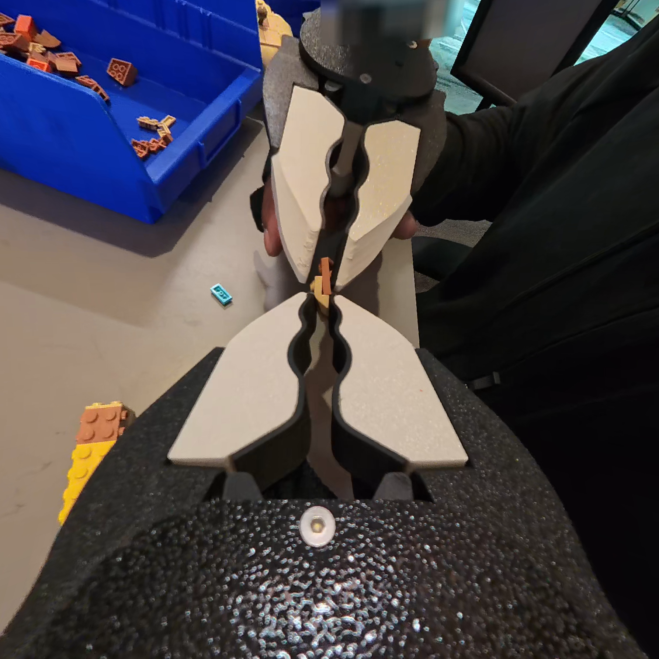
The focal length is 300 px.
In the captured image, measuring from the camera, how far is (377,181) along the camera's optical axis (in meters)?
0.13

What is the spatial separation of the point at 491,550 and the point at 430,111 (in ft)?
0.59

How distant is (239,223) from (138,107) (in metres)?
0.18

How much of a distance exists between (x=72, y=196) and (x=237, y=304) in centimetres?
15.9

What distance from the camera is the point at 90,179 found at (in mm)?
202

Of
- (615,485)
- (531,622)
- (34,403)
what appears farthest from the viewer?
(34,403)

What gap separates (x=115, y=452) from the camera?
0.06 m

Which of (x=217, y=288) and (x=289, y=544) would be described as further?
(x=217, y=288)

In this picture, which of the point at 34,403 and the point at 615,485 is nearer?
the point at 615,485

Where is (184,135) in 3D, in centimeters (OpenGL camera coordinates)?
(-11.0, 14.7, -21.9)

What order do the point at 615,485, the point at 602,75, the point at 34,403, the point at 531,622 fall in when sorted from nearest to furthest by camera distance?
the point at 531,622, the point at 615,485, the point at 34,403, the point at 602,75

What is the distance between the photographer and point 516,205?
27.0cm

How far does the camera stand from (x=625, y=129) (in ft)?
0.62

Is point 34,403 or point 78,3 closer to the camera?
point 34,403

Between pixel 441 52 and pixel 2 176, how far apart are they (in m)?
3.48

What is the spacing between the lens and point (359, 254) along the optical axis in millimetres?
126

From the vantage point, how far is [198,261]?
0.764 feet

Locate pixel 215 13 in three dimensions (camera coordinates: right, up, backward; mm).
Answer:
(-105, 288, -261)

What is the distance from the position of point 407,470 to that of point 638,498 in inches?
5.74

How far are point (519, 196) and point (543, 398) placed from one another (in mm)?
188

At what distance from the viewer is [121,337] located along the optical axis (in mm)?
192

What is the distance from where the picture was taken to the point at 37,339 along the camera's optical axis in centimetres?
17.7

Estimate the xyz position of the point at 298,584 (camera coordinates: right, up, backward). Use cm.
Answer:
(-0.5, -3.6, -4.3)
